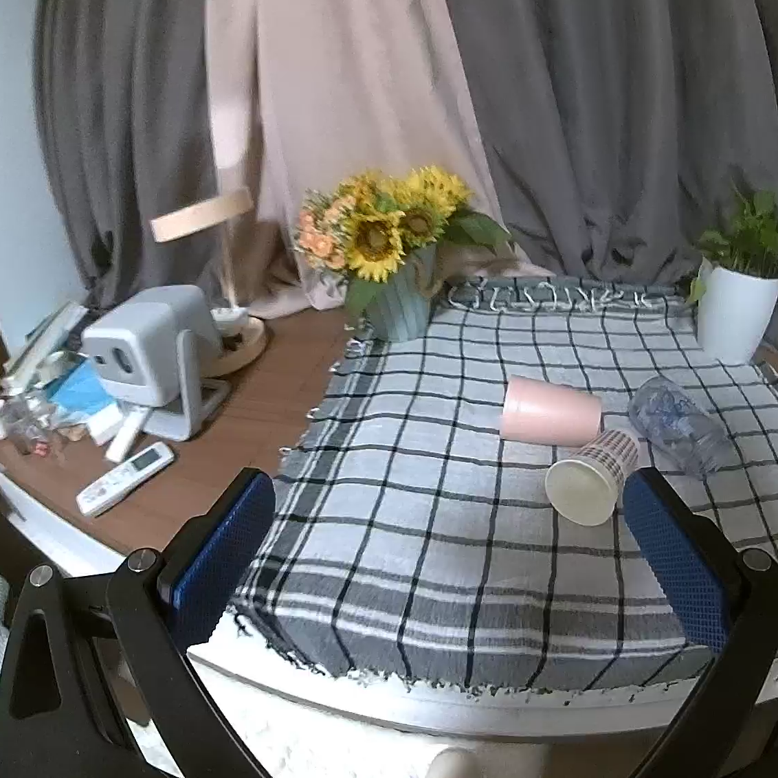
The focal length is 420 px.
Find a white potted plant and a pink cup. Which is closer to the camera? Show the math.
White potted plant: at (737, 283), depth ~ 49.9 cm
Pink cup: at (539, 413), depth ~ 43.6 cm
Depths: 43.6 < 49.9
Closer: pink cup
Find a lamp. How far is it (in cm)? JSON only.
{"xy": [214, 212], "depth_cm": 53.1}
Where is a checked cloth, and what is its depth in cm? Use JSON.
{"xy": [417, 552], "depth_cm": 35.5}
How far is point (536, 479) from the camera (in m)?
0.423
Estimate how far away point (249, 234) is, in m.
0.783
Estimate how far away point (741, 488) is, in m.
0.364
